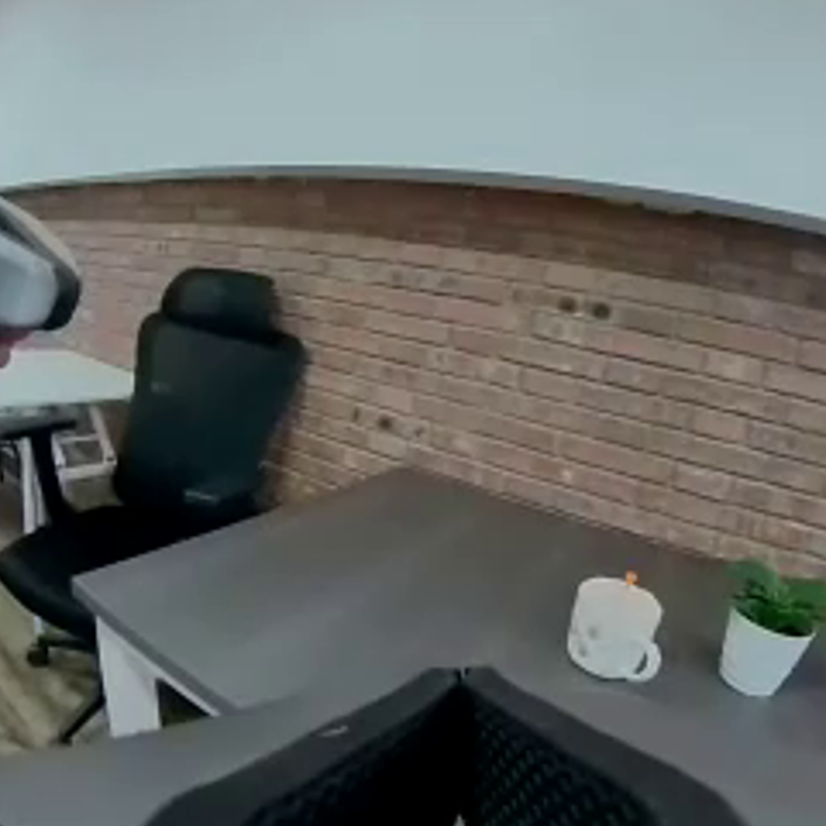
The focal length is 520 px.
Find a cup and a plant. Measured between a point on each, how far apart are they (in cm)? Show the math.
Cup: pixel (617, 617), depth: about 55.5 cm
Plant: pixel (786, 607), depth: about 54.4 cm
Offset across the image: about 20.8 cm
Depth offset = 55.5 - 54.4 = 1.1 cm
Straight-line distance = sqrt(offset across the image^2 + depth offset^2) = sqrt(20.8^2 + 1.1^2) = 20.8 cm
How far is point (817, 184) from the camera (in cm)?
75.8
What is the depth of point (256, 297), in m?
1.30
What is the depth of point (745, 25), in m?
0.76
